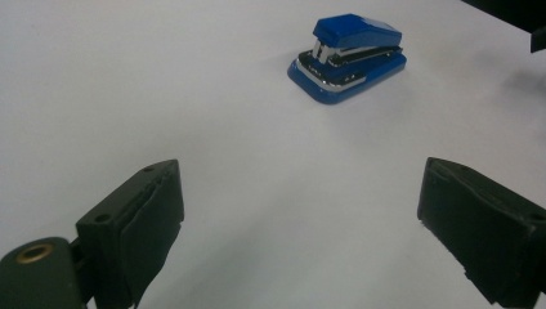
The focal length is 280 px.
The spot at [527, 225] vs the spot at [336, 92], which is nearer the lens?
the spot at [527, 225]
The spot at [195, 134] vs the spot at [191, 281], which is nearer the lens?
the spot at [191, 281]
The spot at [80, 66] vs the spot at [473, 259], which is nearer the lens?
the spot at [473, 259]
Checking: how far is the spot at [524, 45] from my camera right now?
40.9 cm
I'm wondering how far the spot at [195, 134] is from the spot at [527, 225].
17.3 cm
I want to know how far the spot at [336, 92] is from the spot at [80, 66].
20.3 cm
